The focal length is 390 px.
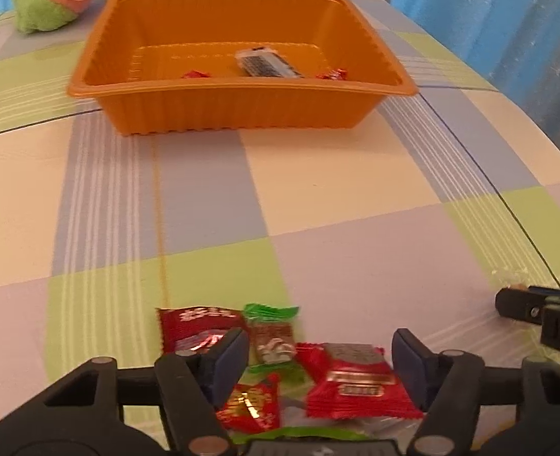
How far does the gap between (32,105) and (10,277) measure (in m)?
0.203

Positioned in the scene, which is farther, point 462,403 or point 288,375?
point 288,375

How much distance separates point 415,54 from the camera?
0.480 metres

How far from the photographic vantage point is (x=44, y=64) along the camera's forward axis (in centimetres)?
36.6

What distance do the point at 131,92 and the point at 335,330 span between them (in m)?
0.202

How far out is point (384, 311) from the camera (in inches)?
8.89

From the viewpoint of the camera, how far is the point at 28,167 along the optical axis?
0.871 ft

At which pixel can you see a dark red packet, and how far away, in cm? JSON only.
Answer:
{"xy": [192, 325], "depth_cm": 19.2}

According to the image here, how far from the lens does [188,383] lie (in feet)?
0.270

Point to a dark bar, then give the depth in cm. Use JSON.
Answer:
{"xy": [265, 62], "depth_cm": 34.9}

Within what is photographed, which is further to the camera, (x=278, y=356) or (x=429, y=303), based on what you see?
(x=429, y=303)

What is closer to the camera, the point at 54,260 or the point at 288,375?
the point at 288,375

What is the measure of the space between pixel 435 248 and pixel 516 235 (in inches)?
3.57

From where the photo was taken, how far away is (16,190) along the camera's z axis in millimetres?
250

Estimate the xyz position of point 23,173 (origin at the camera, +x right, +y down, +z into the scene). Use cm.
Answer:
(-21.0, -4.6, 26.1)

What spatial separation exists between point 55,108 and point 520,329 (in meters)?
0.439

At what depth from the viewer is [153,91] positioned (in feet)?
0.831

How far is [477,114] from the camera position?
0.402 metres

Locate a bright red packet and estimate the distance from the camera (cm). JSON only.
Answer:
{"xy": [356, 382], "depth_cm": 15.2}

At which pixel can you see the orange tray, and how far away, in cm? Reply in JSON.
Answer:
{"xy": [240, 88], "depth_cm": 26.3}

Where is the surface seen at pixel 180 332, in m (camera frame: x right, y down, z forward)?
(-0.052, 0.053, 0.190)
